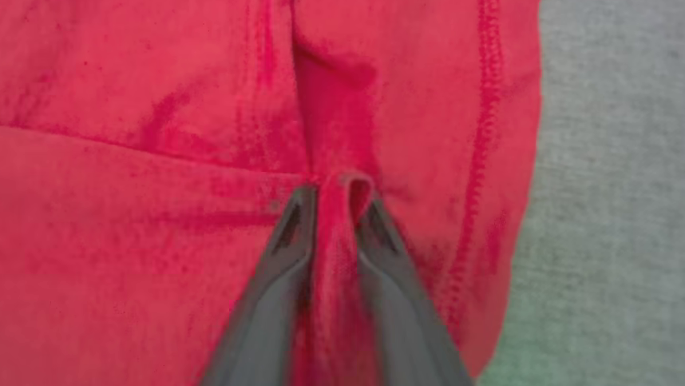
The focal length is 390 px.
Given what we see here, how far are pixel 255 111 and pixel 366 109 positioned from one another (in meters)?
0.03

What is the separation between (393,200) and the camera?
0.313ft

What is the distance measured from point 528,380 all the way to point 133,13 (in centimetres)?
14.4

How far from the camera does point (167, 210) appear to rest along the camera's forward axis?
9.7cm

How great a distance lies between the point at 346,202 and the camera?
0.294ft

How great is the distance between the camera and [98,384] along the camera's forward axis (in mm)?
91

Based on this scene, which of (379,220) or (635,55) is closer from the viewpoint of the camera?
(379,220)

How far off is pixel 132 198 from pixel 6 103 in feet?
0.17

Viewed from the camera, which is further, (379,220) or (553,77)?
(553,77)

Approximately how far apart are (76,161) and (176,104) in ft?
0.10

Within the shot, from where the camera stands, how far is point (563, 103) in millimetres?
104

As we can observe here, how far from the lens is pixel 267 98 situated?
98 mm

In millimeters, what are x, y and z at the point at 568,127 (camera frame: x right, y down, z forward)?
(59, -17, 102)

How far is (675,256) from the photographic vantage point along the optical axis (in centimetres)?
9.5

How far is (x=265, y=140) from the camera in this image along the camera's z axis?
99mm

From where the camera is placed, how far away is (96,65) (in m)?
0.11

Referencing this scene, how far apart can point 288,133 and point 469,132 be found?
0.05 m

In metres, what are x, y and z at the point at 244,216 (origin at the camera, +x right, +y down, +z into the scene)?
(-0.024, 0.006, 0.096)

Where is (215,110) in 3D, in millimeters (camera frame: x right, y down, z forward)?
(-33, -22, 100)

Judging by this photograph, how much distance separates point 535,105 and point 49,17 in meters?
0.14
